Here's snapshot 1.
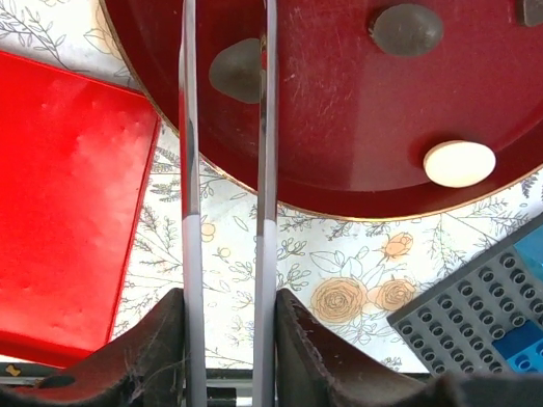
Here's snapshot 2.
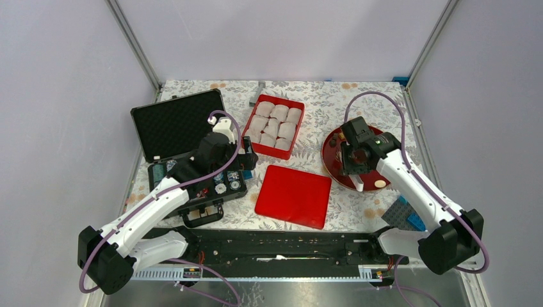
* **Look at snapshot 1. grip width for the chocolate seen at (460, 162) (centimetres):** 2.7
